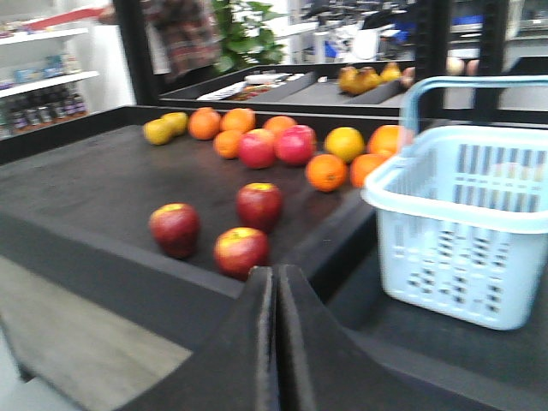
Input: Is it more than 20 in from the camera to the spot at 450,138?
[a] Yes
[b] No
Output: a
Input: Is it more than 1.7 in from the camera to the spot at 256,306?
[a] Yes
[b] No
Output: a
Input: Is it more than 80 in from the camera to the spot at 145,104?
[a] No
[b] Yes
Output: a
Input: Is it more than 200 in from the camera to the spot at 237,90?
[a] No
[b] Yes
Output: a
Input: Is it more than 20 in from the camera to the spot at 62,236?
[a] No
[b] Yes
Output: b
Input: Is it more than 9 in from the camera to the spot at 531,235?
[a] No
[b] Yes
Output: b
